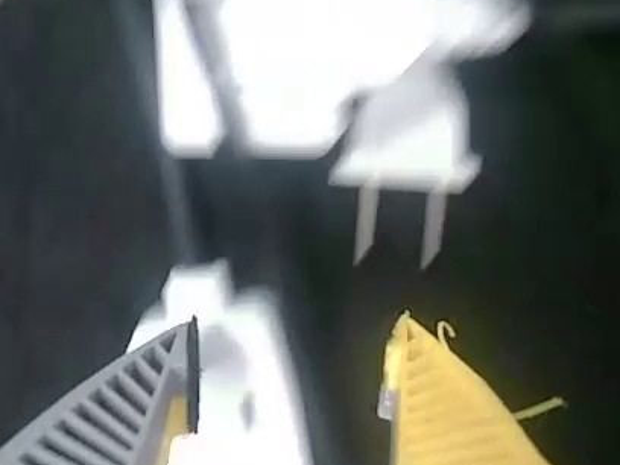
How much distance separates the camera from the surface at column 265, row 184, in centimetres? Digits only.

13.7

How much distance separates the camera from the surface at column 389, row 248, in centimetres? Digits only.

14.2

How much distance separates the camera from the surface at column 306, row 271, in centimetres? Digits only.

14.1

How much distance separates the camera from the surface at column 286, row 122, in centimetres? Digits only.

13.4

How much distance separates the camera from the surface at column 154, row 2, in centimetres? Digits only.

12.9

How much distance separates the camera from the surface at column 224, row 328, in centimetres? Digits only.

14.2

